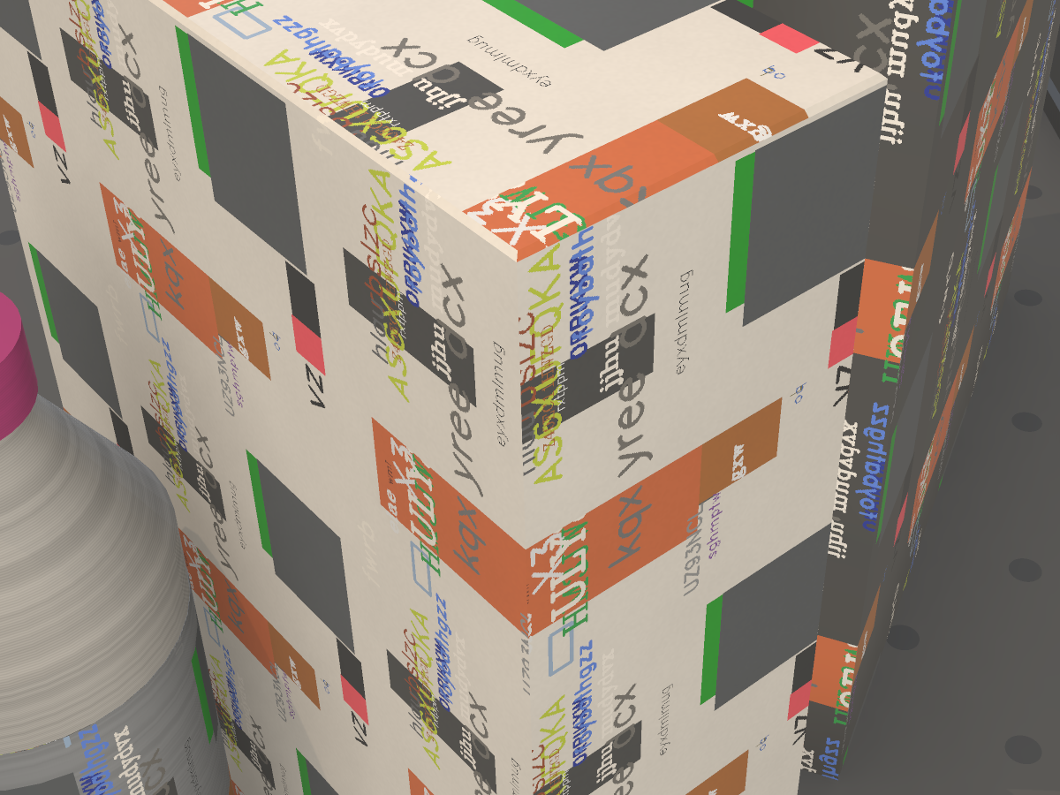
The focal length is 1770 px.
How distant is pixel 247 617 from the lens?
0.328 metres

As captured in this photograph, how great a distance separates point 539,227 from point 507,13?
0.050m

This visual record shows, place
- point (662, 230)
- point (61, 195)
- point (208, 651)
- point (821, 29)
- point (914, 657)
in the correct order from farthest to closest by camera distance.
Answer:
point (914, 657) → point (208, 651) → point (61, 195) → point (821, 29) → point (662, 230)

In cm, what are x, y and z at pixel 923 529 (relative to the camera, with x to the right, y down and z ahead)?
(10.1, 3.4, 45.3)

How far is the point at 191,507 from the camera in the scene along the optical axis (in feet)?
1.072

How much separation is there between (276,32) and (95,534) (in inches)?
3.87

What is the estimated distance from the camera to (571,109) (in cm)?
21.7

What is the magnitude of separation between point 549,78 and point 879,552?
0.173m

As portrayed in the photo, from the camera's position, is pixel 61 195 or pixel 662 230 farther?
pixel 61 195

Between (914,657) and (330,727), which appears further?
(914,657)

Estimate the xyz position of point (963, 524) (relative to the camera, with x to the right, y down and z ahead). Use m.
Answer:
(0.113, 0.033, 0.460)

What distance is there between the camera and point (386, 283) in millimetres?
222

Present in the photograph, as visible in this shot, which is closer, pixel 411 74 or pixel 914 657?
pixel 411 74

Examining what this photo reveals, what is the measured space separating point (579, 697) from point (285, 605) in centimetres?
7.6

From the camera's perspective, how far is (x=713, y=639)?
26.8 centimetres

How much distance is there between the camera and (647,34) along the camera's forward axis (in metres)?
0.231

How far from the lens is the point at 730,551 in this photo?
258 mm

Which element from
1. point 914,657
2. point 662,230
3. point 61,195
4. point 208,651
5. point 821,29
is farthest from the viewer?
point 914,657

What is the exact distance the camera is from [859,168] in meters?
0.229

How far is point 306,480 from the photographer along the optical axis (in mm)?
274

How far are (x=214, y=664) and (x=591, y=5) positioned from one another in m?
0.178

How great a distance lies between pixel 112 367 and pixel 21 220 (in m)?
0.034

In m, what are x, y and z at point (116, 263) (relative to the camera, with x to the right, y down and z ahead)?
(-0.070, -0.023, 0.301)
